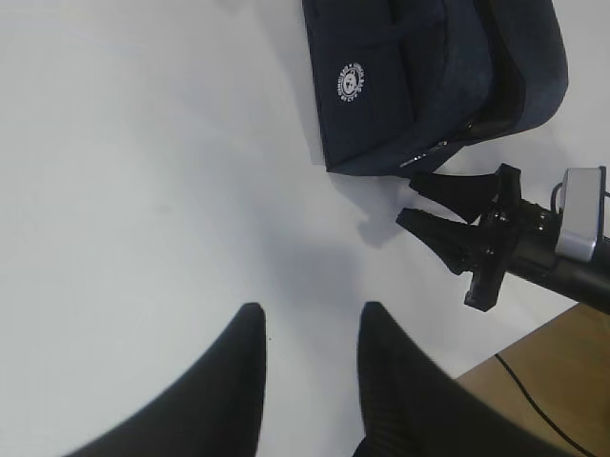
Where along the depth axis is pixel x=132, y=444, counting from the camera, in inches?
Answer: 2.5
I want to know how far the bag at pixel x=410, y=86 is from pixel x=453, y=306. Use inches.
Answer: 10.0
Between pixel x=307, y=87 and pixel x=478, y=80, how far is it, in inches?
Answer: 9.2
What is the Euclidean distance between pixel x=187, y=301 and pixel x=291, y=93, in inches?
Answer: 9.1
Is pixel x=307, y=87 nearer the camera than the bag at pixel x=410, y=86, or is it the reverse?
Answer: bag at pixel x=410, y=86
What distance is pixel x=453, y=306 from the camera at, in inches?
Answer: 19.3
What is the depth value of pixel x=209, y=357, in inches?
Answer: 3.5
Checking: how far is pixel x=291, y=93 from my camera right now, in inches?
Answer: 19.0
